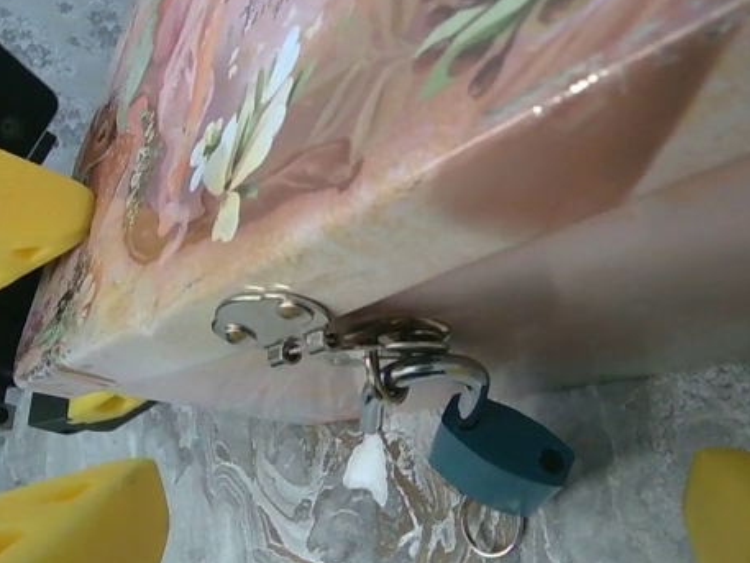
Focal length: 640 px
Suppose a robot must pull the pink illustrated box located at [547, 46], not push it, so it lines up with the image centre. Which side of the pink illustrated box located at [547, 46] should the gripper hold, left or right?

left

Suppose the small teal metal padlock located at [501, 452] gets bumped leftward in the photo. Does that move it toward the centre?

yes

